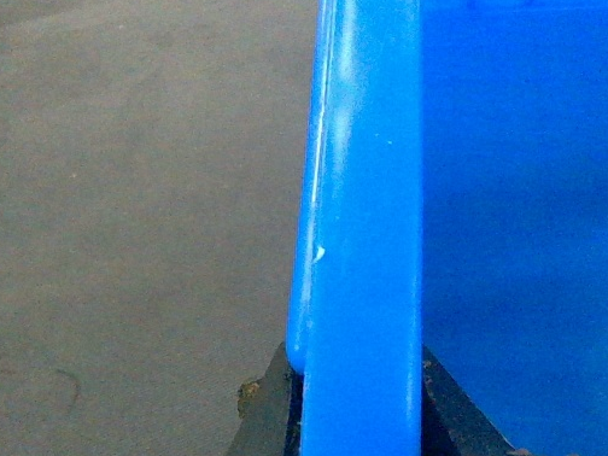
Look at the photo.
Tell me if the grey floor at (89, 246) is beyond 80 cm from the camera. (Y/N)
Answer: N
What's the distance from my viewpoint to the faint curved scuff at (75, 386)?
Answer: roughly 37.0 cm
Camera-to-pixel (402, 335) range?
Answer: roughly 6.8 cm
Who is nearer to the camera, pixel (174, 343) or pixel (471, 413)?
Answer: pixel (471, 413)
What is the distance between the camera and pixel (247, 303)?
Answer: roughly 41.2 cm
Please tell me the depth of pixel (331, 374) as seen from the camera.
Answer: roughly 6.6 cm
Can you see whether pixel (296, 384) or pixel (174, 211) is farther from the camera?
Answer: pixel (174, 211)
